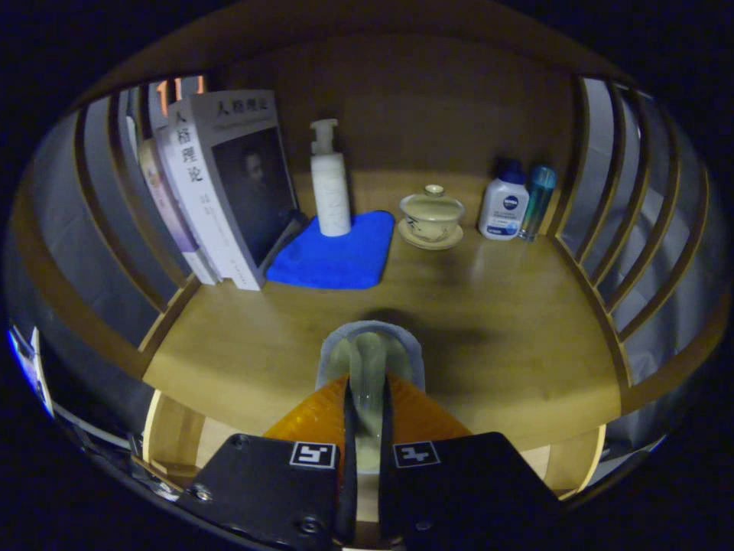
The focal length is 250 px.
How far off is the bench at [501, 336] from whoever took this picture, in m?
The bench at [501, 336] sits 0.206 m from the camera.
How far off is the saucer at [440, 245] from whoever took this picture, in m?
The saucer at [440, 245] sits 0.301 m from the camera.
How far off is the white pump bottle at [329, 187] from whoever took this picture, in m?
The white pump bottle at [329, 187] sits 0.295 m from the camera.
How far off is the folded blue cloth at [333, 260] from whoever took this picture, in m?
The folded blue cloth at [333, 260] sits 0.279 m from the camera.
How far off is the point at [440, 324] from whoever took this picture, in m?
The point at [440, 324] sits 0.226 m from the camera.
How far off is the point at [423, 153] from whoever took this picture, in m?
The point at [423, 153] sits 0.285 m from the camera.
